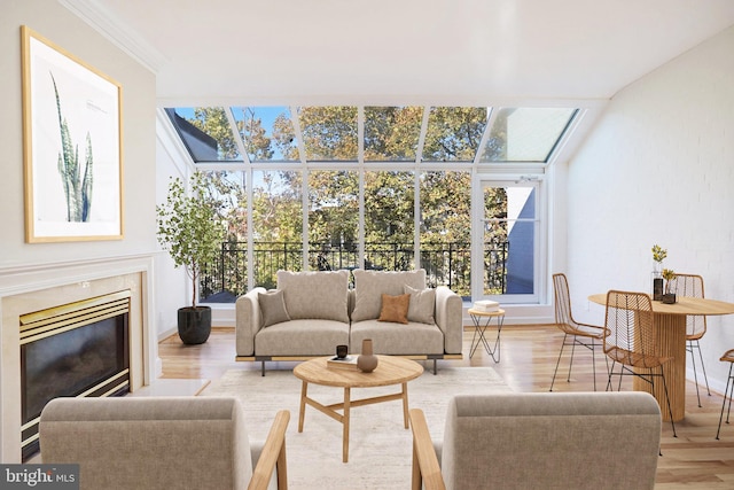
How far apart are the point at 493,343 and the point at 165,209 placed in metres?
4.40

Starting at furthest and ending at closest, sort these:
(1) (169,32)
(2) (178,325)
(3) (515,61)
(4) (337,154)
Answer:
(4) (337,154) > (2) (178,325) > (3) (515,61) > (1) (169,32)

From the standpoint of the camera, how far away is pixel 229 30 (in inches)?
150

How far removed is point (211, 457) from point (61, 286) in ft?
7.20

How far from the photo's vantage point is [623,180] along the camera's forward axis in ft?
17.9

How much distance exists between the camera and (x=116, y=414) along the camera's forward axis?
1355 mm

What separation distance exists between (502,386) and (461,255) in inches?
118

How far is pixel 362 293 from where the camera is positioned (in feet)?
16.5

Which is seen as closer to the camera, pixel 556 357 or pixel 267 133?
pixel 556 357

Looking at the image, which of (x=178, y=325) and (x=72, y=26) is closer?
(x=72, y=26)

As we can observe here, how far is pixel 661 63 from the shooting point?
4.71 meters

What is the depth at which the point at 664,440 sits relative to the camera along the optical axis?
10.3 ft

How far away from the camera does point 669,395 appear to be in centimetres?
347

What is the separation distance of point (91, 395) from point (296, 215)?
13.0ft

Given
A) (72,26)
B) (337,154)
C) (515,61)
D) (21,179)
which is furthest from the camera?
(337,154)

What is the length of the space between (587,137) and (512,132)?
0.94 m

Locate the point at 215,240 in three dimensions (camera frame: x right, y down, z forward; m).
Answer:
(-1.80, -0.05, 5.79)

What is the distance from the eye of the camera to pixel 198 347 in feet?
18.5

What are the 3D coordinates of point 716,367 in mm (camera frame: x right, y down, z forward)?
(2918, 1025, 4086)

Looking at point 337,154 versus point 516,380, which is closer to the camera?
point 516,380

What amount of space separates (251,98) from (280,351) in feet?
9.50

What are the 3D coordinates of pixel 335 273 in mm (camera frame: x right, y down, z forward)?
(-332, 302, 5152)

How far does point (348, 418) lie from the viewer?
2949 mm
